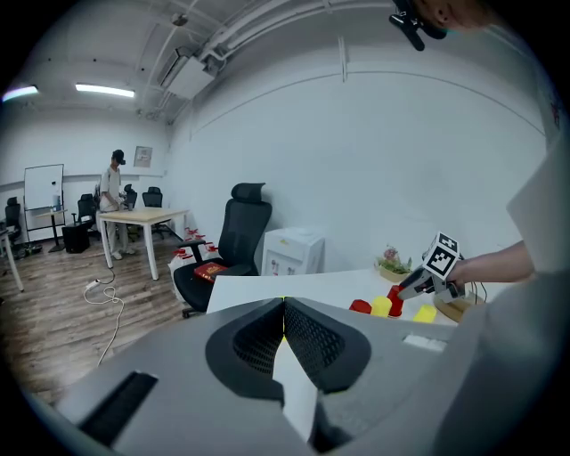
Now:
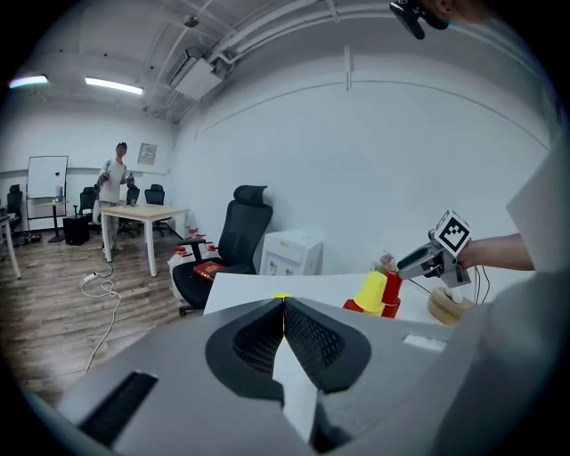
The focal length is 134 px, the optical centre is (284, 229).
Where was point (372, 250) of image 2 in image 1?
[375, 245]
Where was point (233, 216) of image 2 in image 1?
[232, 215]
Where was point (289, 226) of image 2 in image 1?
[290, 223]
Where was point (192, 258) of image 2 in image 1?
[193, 260]
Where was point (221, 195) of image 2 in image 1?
[218, 194]
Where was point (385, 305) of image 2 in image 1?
[391, 302]
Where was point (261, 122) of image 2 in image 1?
[256, 118]
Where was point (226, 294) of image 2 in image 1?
[227, 296]
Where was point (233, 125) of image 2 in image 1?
[228, 122]
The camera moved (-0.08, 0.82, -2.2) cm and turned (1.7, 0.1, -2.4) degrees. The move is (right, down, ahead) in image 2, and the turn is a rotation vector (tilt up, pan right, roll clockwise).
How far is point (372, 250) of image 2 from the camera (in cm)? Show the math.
Same point in image 1: (375, 245)
Lens distortion: too large to triangulate
Estimated depth ~ 77.0 cm
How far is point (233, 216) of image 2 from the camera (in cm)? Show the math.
Same point in image 1: (232, 215)
Lens distortion: small
Corrected for the turn = (232, 215) rotated by (-1.7, -0.1, 2.4) degrees = (232, 217)
Disparity in x = 232 - 233 = -1 px, too small to triangulate
Estimated depth ~ 113.6 cm
